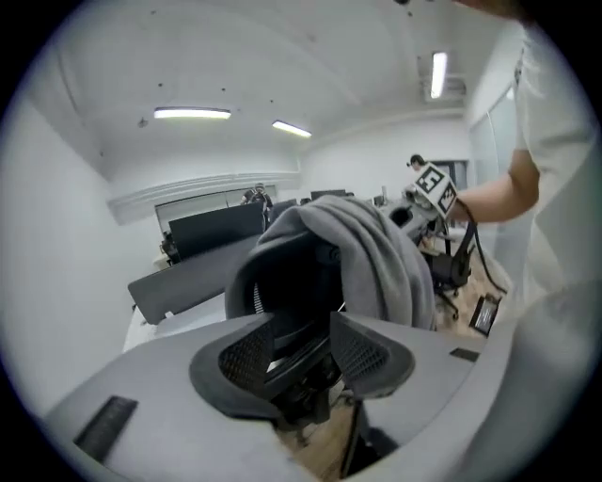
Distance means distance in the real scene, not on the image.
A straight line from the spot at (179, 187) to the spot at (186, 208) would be 0.7m long.
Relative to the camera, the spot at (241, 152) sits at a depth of 3.5m.
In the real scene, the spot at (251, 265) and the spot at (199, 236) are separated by 0.8m, point to point.
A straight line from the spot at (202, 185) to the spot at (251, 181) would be 1.4m long.
